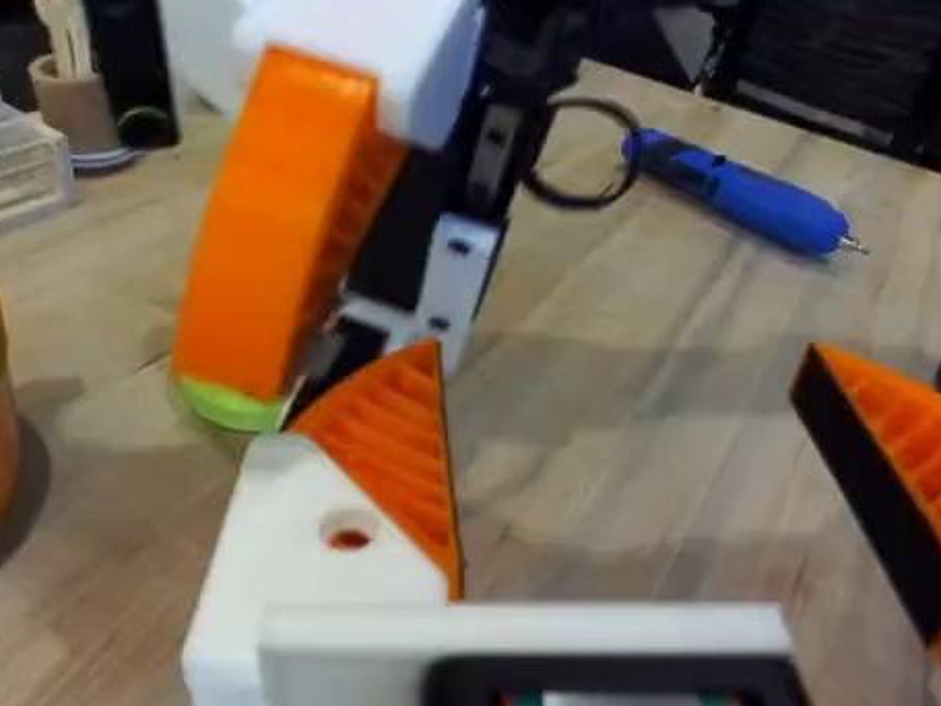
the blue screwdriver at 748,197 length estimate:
219 mm
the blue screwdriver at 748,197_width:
44 mm
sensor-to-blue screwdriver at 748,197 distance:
609 mm
